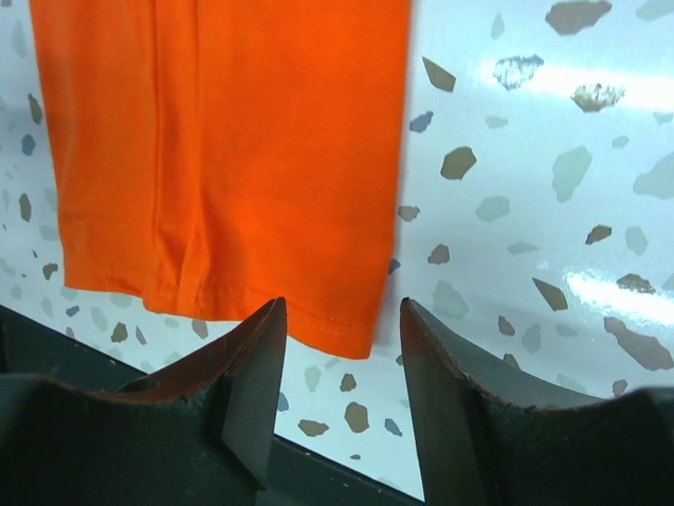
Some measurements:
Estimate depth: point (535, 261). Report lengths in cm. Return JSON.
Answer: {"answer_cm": 17.7}
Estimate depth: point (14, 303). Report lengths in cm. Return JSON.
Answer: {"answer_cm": 33.1}
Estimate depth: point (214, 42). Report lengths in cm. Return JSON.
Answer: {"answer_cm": 20.3}
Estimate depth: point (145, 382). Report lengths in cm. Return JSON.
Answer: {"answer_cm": 7.6}
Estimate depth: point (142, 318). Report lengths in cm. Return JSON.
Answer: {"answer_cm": 27.8}
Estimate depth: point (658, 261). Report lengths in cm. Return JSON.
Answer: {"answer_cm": 15.9}
